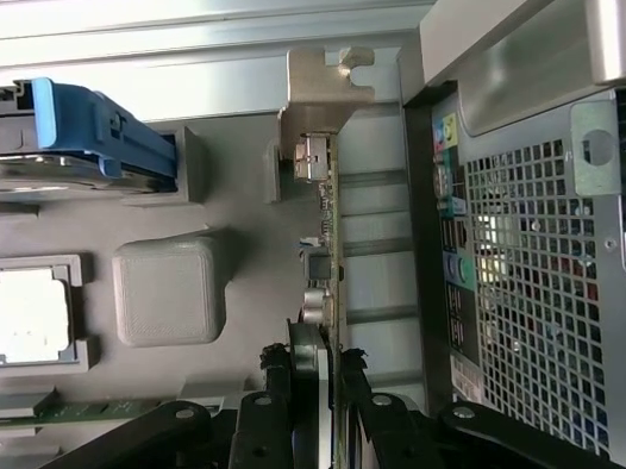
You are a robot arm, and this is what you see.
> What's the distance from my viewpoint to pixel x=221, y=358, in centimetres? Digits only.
26.7
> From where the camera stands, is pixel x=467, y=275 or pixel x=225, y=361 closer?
pixel x=467, y=275
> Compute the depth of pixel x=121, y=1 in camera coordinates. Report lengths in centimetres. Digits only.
26.0
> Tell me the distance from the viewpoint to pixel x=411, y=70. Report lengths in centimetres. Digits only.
23.8
